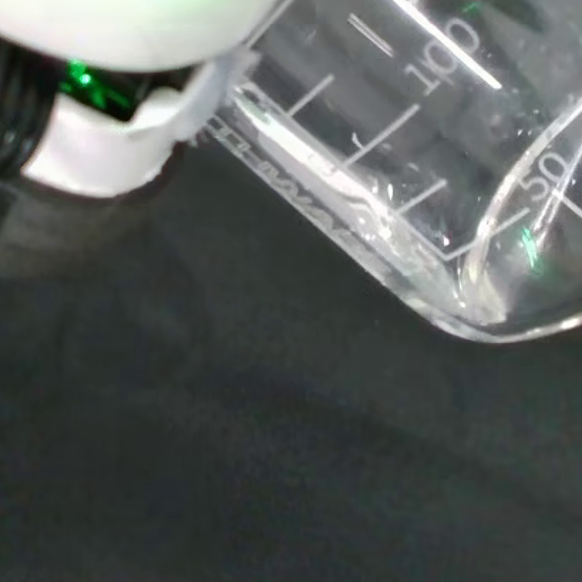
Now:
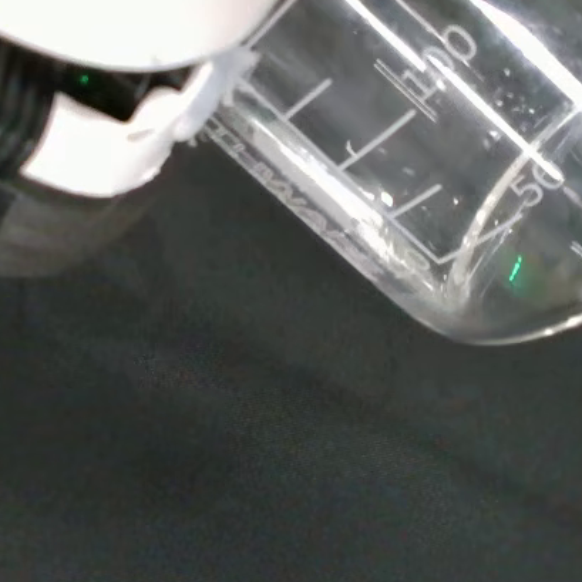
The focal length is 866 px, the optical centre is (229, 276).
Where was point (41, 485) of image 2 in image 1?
[84, 545]
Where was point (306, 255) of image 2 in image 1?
[352, 294]
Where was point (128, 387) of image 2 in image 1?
[171, 439]
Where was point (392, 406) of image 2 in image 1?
[460, 448]
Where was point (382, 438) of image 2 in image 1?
[452, 484]
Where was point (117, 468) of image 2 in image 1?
[162, 525]
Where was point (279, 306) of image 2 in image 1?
[327, 348]
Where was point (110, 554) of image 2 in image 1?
out of view
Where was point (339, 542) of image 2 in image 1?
out of view
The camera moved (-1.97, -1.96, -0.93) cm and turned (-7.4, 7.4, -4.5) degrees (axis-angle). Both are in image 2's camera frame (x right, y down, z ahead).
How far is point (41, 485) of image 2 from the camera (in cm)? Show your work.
Match in image 1: (84, 545)
Lens distortion: small
Without the rotation = (84, 545) rotated by (7.4, -7.4, 4.5) degrees = (-44, 416)
Shift in x = -44 - 41 = -85 px
Pixels from centre = -44 - 229 = -273 px
Depth = (focal length * move right - pixels from centre * move ahead) / shift = (866 * (-1.97) - (-273) * (-0.93)) / (-85) = (-1706.02 - 253.89) / (-85) = -1959.91 / (-85) = 23.1 cm
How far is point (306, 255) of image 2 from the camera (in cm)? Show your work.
Match in image 1: (352, 294)
Lens distortion: small
Without the rotation = (352, 294) rotated by (7.4, -7.4, 4.5) degrees = (242, 187)
Shift in y = 187 - 255 = -68 px
Pixels from centre = 187 - 276 = -89 px
Depth = (focal length * move down - pixels from centre * move ahead) / shift = (866 * (-1.96) - (-89) * (-0.93)) / (-68) = (-1697.36 - 82.77) / (-68) = -1780.13 / (-68) = 26.2 cm
